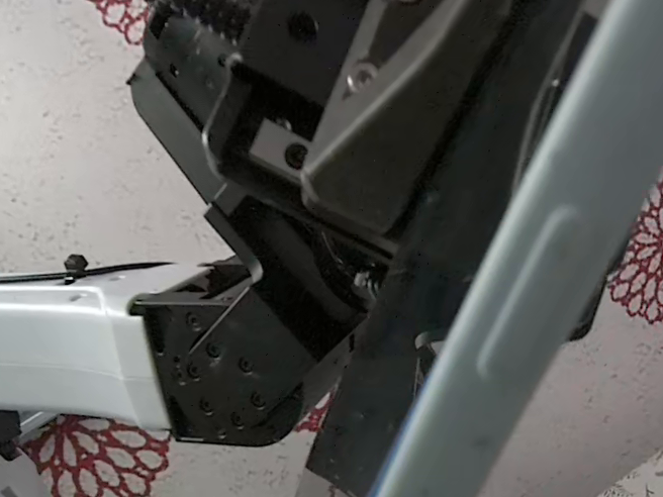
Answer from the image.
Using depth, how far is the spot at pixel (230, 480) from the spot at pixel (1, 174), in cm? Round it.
34
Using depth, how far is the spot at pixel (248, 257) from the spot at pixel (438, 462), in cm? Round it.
19
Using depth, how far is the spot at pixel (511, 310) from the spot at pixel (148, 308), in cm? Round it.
25
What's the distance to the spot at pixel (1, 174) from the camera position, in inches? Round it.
28
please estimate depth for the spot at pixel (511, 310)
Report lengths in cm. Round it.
6
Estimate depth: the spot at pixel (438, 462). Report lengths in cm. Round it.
6
